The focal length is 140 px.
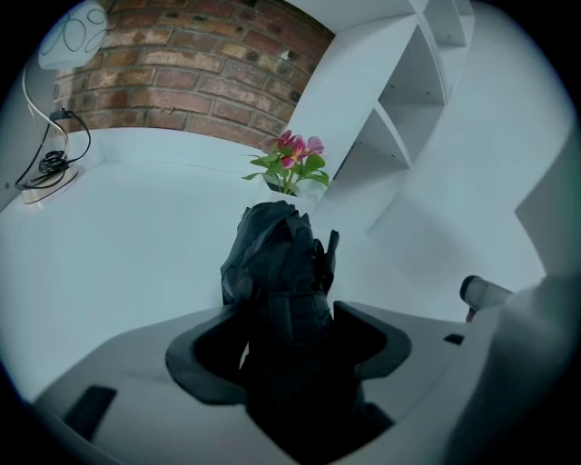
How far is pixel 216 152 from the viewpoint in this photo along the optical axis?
303 mm

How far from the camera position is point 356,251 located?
339mm

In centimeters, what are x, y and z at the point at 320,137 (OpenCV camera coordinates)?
(5.9, -19.2, 23.6)

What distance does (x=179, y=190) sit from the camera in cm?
20.9

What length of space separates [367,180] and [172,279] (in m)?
0.544

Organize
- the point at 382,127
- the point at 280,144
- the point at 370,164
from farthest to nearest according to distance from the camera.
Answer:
the point at 370,164
the point at 382,127
the point at 280,144

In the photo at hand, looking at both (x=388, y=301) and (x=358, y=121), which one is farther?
(x=388, y=301)

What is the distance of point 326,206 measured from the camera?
43.9cm

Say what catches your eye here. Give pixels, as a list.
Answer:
- umbrella (278, 264)

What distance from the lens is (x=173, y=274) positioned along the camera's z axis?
12.3 centimetres

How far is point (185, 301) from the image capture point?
0.112 meters

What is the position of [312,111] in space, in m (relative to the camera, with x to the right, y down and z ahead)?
(0.052, -0.281, 0.249)

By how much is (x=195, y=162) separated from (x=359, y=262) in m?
0.478

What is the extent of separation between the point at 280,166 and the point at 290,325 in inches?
7.12

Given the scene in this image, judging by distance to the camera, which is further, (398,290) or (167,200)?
(398,290)

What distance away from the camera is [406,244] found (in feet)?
1.445

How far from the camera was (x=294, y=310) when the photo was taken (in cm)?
8.3

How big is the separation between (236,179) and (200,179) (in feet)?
0.295
